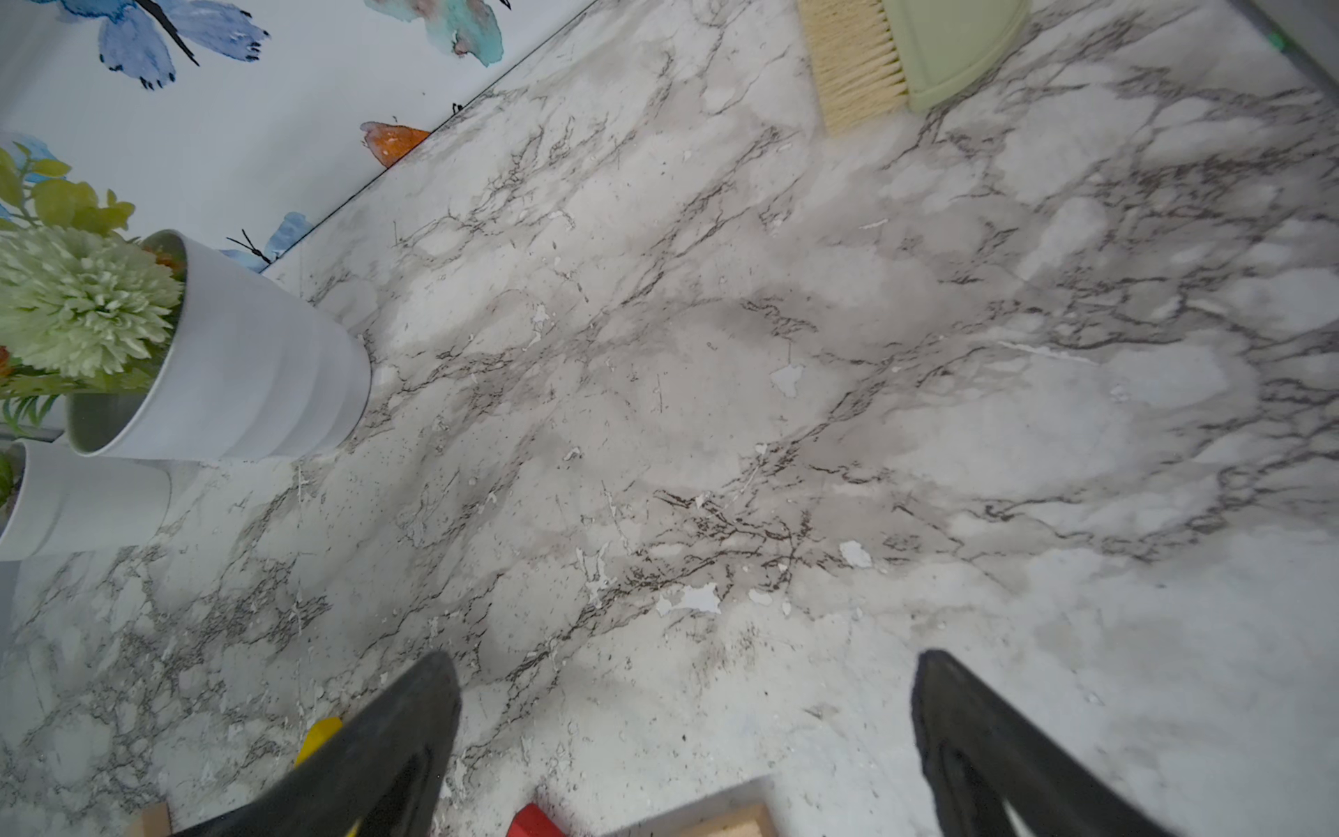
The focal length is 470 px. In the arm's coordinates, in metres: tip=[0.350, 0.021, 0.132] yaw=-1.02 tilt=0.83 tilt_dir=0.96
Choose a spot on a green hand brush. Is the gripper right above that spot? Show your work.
Green hand brush: pixel (895, 54)
Spot straight below the gripper: (786, 618)
Offset right in the picture ≈ 0.070 m
Offset up in the picture ≈ 0.249 m
Picture right, in the arm's axes = (cos(yaw), sin(yaw)) = (cos(-1.02), sin(-1.02)) = (0.523, -0.852)
Picture up, in the arm's axes = (-sin(yaw), cos(yaw)) = (0.852, 0.523)
Move = offset right × picture right + offset up × picture up = 0.070 × (0.523, -0.852) + 0.249 × (0.852, 0.523) = (0.249, 0.071) m
Goal = tip + move = (0.350, 0.021) + (0.249, 0.071) = (0.599, 0.092) m
Length of the move = √(0.249² + 0.071²) = 0.259 m
Lined up (within 0.02 m)? 0.259 ≥ 0.02, so no
